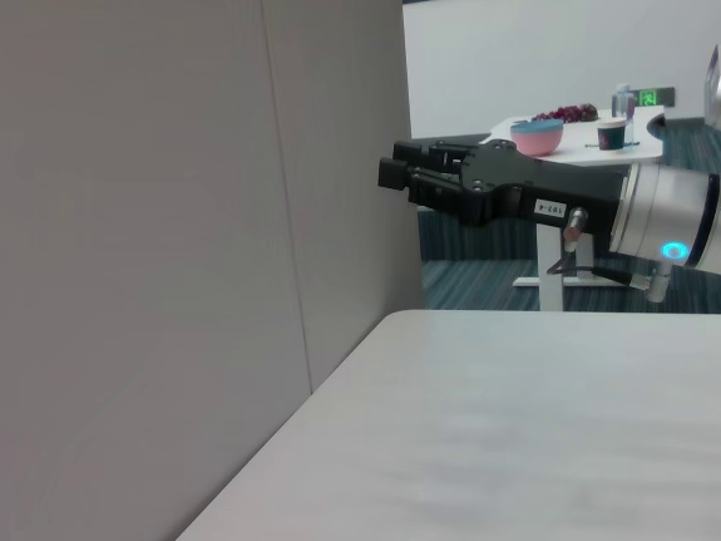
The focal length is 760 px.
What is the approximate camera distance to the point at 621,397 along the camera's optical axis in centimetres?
61.1

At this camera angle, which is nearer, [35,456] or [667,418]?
[35,456]

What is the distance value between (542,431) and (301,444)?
0.182m

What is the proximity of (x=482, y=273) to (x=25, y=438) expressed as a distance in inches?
123.18

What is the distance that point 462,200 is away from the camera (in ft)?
1.396

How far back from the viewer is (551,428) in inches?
22.60

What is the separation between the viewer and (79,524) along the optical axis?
1.385ft

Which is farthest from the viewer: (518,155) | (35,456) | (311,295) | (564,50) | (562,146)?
(564,50)

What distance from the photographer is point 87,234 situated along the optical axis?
427 millimetres

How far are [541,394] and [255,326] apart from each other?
240 mm

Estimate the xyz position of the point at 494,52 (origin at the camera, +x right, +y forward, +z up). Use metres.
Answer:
(0.808, 4.672, 1.320)

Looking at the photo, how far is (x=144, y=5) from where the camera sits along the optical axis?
1.542 feet

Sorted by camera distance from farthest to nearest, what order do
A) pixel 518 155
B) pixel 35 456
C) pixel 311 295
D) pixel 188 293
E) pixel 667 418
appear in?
1. pixel 311 295
2. pixel 667 418
3. pixel 188 293
4. pixel 518 155
5. pixel 35 456

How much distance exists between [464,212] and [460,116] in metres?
4.553

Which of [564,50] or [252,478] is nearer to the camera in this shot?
[252,478]

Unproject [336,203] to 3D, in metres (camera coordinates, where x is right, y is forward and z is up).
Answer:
(-0.023, 0.732, 0.064)

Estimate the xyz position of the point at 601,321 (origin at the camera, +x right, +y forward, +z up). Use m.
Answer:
(0.238, 0.770, -0.051)

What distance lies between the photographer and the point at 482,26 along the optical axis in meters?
4.656

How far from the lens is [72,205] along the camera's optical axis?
41.7 centimetres

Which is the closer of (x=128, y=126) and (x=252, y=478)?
(x=128, y=126)

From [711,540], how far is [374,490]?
204 millimetres

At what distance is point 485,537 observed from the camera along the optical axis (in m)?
0.457

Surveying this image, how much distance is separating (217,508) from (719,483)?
32.2 centimetres
